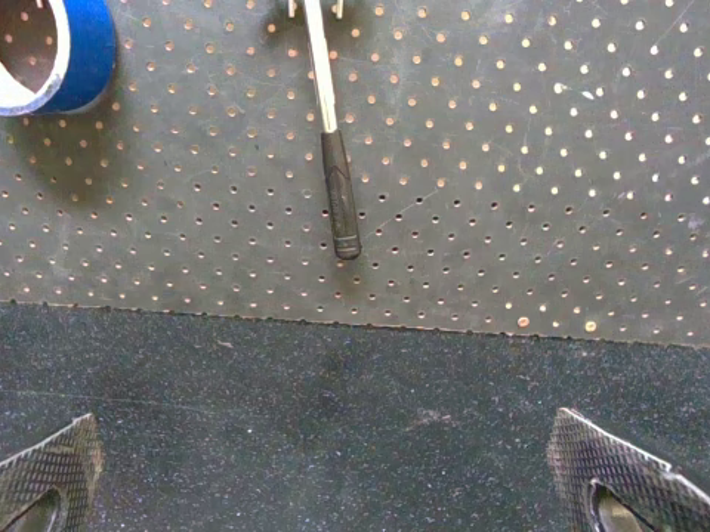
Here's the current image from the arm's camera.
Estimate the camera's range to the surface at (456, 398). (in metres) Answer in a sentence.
It's about 0.319 meters away.
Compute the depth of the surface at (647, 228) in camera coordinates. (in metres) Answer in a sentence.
The surface at (647, 228) sits about 0.345 meters away.
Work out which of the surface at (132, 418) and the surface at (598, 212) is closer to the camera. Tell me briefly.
Looks like the surface at (132, 418).
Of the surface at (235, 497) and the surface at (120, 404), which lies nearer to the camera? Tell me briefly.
the surface at (235, 497)
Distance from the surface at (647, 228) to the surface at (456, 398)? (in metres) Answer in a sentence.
It comes to 0.178 meters.
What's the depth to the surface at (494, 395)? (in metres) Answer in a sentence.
Its depth is about 0.324 meters.
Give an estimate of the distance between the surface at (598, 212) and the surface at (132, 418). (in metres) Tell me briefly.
roughly 0.331 meters
